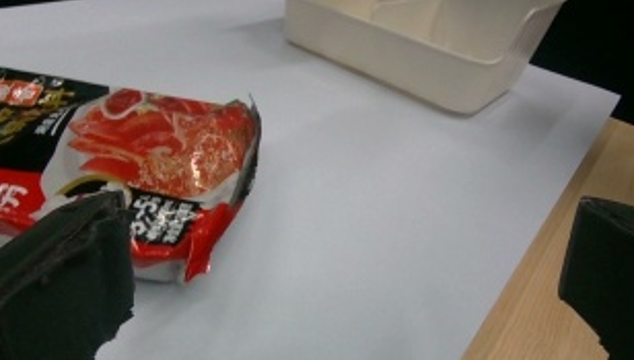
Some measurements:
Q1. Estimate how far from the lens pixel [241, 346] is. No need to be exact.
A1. Approximately 18 centimeters

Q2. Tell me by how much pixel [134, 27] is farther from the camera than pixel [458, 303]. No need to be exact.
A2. Approximately 22 centimeters

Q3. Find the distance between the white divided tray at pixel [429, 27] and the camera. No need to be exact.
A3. Approximately 48 centimeters

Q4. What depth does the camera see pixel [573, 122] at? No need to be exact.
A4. Approximately 42 centimeters

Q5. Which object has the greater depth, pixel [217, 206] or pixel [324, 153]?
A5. Pixel [324, 153]

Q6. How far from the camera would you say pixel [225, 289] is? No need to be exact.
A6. Approximately 20 centimeters

